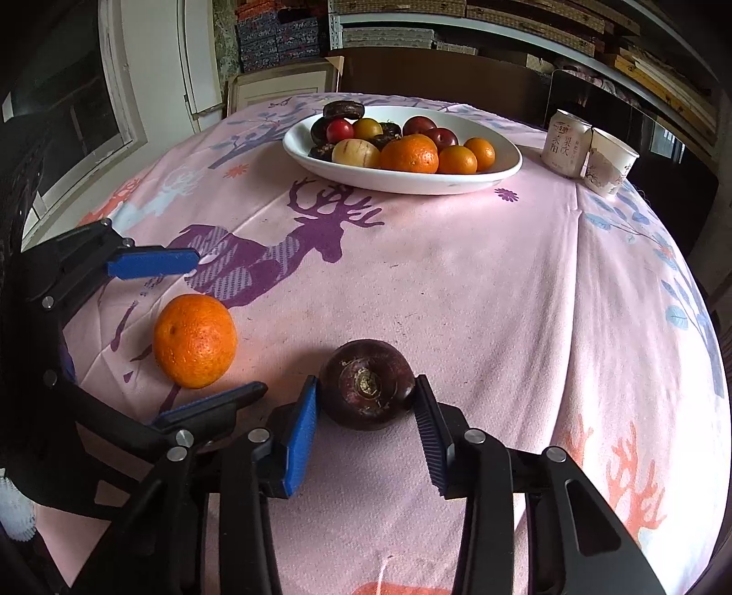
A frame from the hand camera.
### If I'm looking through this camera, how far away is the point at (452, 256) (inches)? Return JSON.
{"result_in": 7.2}

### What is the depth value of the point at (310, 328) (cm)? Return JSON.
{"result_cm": 15.0}

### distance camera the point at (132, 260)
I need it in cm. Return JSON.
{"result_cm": 10.9}

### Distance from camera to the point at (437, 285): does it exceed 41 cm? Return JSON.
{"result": false}

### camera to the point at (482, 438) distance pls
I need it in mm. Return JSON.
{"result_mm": 75}

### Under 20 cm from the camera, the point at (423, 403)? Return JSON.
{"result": true}

